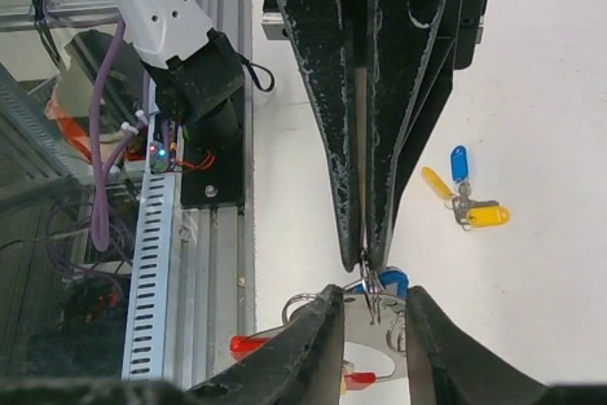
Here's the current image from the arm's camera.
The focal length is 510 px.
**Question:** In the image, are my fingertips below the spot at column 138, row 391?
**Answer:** No.

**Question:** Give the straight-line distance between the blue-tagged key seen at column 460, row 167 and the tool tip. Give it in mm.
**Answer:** Estimated at 447 mm.

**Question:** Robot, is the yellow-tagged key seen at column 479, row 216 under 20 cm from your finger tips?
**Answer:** no

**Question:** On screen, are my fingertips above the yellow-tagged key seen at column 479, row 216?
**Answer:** No.

